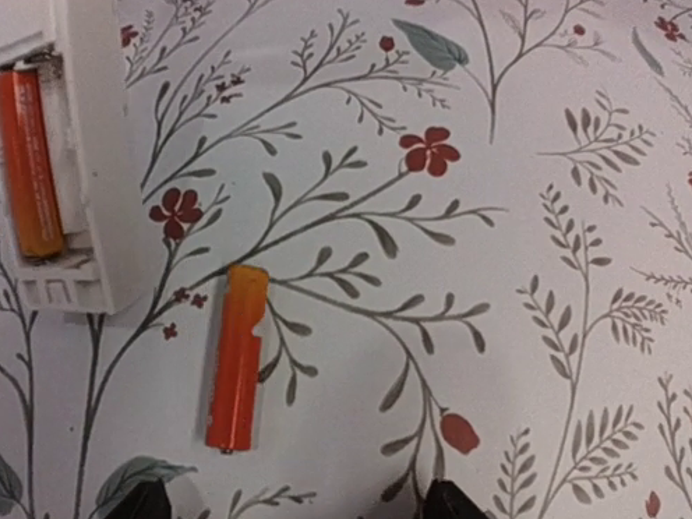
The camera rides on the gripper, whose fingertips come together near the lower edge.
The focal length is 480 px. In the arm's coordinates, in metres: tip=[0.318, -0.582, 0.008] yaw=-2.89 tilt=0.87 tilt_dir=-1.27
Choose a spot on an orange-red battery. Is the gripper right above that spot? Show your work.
Orange-red battery: at (232, 410)
Where the gripper would land: (297, 508)
Offset right in the image ≈ -0.014 m
Offset up in the image ≈ 0.022 m
Image right, in the arm's axes = (cos(yaw), sin(yaw)) = (cos(-2.89), sin(-2.89)) = (-0.969, -0.249)
Image up, in the arm's axes = (-sin(yaw), cos(yaw)) = (0.249, -0.969)
Move = offset right · image right + offset up · image up = -0.014 · (-0.969, -0.249) + 0.022 · (0.249, -0.969) = (0.019, -0.018) m
Goal = tip + move = (0.318, -0.582) + (0.019, -0.018) = (0.337, -0.600) m
Distance to move = √(0.019² + (-0.018)²) = 0.026 m
Lined up (within 0.02 m)? 0.026 ≥ 0.02, so no
